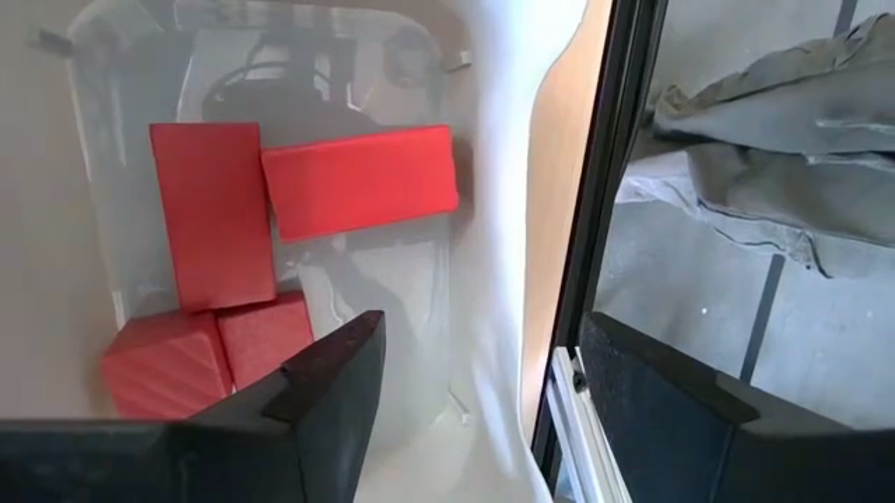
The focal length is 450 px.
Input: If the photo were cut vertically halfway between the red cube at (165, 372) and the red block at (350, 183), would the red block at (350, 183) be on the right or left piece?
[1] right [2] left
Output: 1
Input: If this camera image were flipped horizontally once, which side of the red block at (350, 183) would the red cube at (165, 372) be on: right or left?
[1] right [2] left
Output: 1
